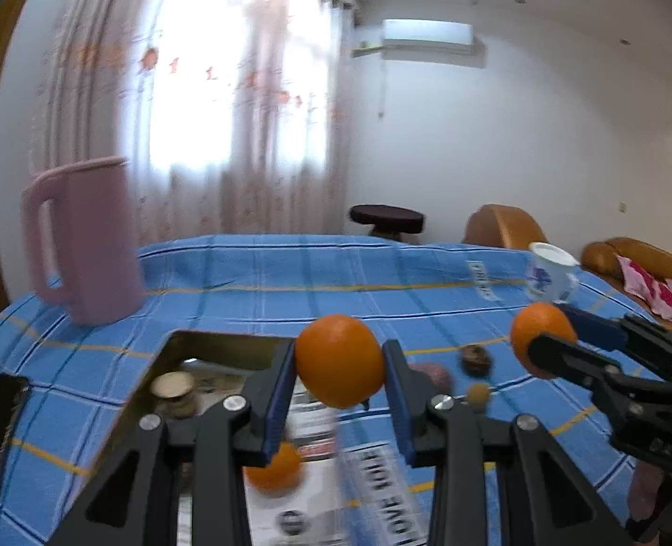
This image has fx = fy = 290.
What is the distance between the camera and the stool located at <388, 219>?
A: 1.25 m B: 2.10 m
B: 2.10 m

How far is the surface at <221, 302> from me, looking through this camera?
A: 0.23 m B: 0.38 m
B: 0.38 m

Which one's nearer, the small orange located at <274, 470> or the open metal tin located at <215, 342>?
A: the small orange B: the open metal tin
A: the small orange

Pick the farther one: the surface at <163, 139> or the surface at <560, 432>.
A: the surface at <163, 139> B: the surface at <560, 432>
A: the surface at <163, 139>

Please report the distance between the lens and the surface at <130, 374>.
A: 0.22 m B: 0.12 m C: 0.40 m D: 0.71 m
A: 0.22 m

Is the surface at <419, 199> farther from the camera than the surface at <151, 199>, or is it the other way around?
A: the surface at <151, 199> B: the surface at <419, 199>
B: the surface at <419, 199>

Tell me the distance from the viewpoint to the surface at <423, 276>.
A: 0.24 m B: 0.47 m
B: 0.47 m

